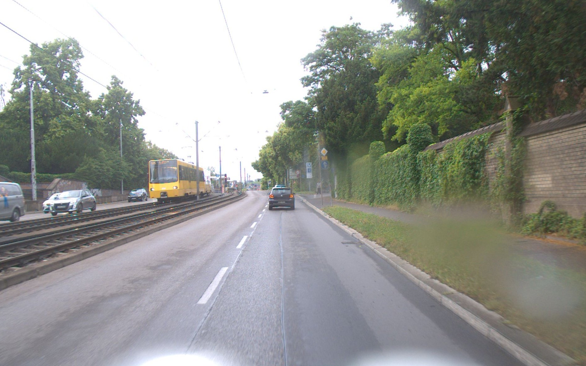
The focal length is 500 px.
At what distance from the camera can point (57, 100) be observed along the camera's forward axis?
62.8 m

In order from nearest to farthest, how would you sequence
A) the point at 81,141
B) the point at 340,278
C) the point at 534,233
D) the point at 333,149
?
the point at 340,278
the point at 534,233
the point at 333,149
the point at 81,141

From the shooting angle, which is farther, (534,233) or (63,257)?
(534,233)

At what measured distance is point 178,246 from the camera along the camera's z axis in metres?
13.2

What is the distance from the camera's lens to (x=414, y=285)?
314 inches

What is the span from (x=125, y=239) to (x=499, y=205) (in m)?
10.4

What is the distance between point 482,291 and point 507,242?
5.14 metres

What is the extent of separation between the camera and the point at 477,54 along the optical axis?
11813 mm

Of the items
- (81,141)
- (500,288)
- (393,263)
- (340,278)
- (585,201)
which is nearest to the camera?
(500,288)

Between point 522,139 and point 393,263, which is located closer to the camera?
point 393,263

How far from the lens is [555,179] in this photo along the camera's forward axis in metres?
11.6

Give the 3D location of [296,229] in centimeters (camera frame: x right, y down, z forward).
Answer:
(15, 160, 1825)

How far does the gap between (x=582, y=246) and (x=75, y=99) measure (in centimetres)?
6449

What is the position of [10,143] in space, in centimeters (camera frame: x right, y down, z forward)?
(-3279, -434, 5863)

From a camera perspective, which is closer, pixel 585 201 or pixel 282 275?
pixel 282 275

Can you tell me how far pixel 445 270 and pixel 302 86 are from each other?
48468mm

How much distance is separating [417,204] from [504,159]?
773 centimetres

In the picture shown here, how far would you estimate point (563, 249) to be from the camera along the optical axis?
9.52 meters

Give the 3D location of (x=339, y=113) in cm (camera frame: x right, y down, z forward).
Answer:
(374, -530, 4000)

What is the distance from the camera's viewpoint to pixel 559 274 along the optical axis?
6.84 metres

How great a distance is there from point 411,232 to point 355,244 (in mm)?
1477

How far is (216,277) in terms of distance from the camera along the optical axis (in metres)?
8.73

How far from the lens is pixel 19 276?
8.13m
